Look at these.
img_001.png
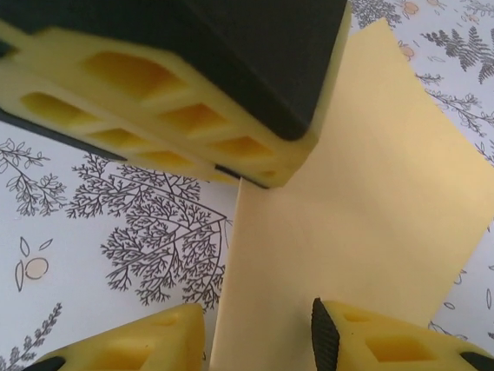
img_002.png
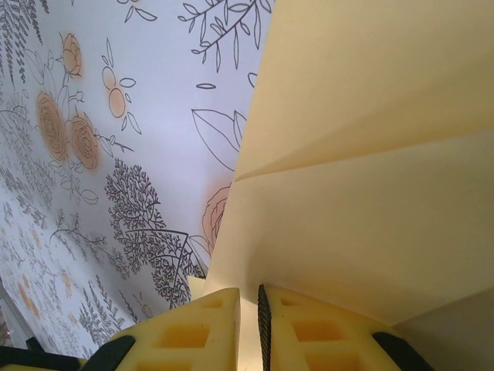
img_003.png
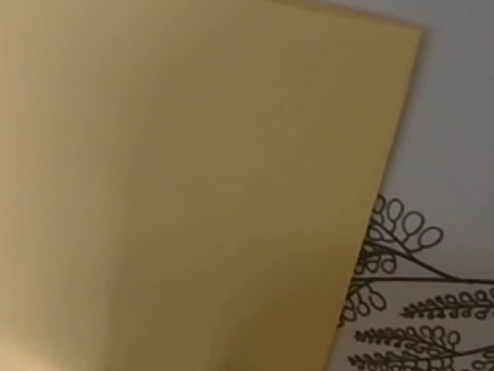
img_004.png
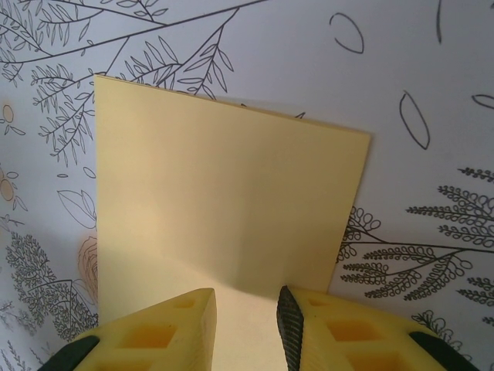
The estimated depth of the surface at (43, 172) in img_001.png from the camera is 135 mm.
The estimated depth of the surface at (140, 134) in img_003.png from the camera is 87 mm.
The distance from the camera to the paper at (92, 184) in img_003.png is 91 mm.
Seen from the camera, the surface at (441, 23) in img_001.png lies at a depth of 243 mm.
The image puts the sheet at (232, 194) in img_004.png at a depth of 92 mm.
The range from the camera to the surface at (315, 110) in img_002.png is 66 mm.
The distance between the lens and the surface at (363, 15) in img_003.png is 75 mm.
